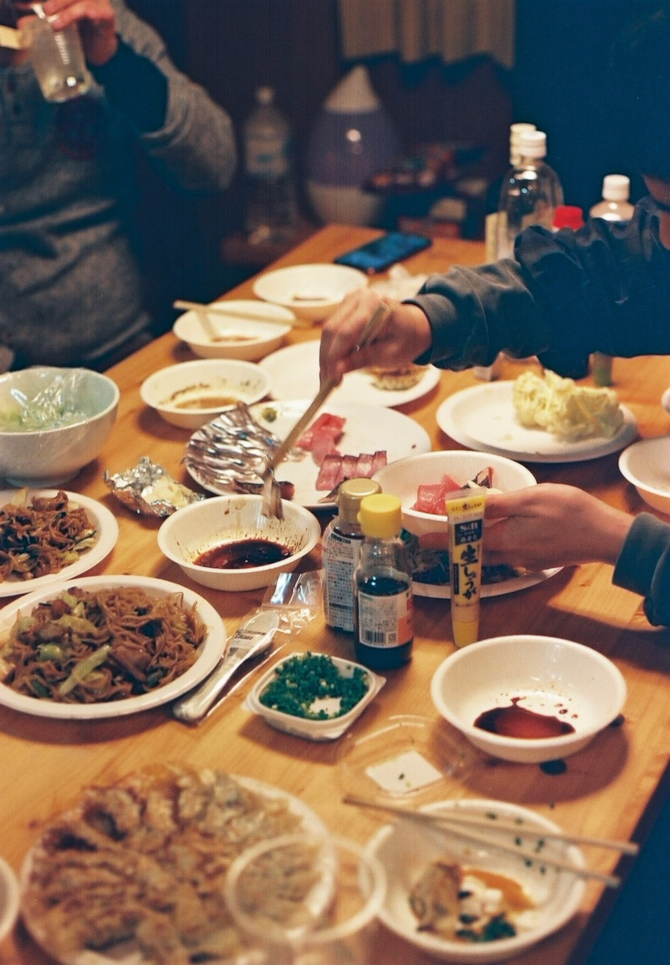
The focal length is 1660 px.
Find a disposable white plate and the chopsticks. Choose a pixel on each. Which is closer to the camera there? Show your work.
Disposable white plate: at (513, 438), depth ≈ 150.7 cm
Chopsticks: at (507, 829), depth ≈ 102.9 cm
Depths: 102.9 < 150.7
Answer: chopsticks
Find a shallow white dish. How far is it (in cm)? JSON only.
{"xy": [535, 691], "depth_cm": 117.8}
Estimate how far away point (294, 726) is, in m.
1.139
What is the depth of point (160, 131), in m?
1.895
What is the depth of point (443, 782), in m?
1.097
